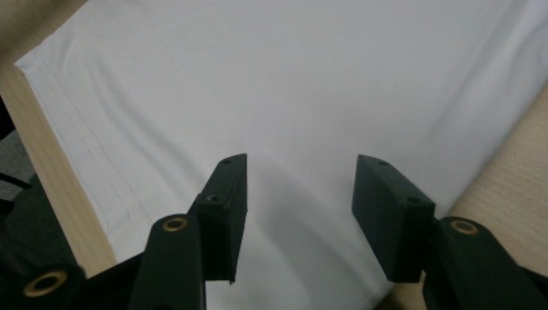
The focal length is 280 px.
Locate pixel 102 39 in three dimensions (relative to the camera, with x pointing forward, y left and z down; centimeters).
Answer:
(23.5, 14.3, -9.8)

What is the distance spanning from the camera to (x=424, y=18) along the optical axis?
0.13 metres

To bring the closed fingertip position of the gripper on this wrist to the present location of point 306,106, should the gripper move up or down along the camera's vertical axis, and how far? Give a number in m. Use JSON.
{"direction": "up", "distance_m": 0.032}

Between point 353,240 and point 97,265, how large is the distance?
129 millimetres

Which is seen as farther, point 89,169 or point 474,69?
point 89,169

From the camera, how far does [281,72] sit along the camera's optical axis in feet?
0.50

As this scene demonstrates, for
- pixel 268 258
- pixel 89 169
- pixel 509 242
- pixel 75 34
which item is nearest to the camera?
pixel 509 242

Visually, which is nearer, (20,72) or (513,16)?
(513,16)

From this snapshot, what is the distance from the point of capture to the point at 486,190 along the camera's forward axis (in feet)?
0.32

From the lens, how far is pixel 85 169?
0.18 m

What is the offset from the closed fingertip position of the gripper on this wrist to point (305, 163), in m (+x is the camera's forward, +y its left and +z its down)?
(0.014, -0.006, -0.005)

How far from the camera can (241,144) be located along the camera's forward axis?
143 millimetres

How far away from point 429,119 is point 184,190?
0.12 m

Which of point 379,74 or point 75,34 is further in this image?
point 75,34

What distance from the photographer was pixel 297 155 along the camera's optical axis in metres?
0.13

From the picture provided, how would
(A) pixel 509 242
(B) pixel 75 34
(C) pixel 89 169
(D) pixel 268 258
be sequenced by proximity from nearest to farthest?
(A) pixel 509 242
(D) pixel 268 258
(C) pixel 89 169
(B) pixel 75 34

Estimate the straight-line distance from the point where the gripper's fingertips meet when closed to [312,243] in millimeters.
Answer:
27

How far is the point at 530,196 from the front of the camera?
9.3cm

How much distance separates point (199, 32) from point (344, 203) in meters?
0.15

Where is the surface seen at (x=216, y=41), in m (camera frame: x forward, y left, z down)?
(0.181, 0.037, -0.074)

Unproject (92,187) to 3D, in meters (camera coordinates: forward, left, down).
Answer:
(0.168, 0.109, 0.019)

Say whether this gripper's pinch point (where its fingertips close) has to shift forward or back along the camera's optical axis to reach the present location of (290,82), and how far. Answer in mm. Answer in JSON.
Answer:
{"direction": "forward", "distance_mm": 35}

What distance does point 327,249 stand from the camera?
109mm

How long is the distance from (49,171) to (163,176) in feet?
0.32

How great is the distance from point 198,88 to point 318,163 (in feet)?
0.30

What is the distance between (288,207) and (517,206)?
3.15 inches

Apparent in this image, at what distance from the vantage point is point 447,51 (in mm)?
123
